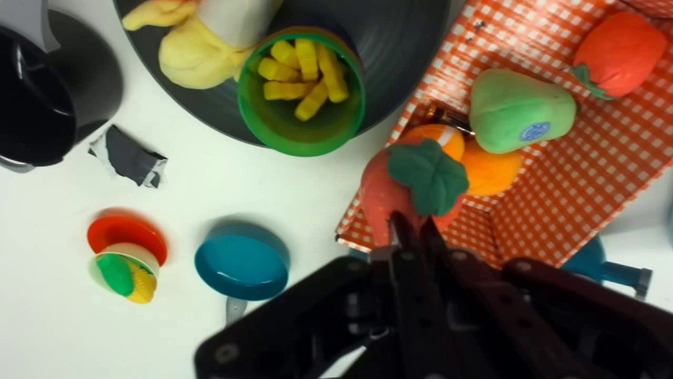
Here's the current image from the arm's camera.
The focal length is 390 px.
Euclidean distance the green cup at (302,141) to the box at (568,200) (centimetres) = 22.7
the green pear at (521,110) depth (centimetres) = 28.1
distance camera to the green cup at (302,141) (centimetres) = 26.6
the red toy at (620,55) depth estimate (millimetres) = 264
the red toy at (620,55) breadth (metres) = 0.050
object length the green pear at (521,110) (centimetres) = 8.0
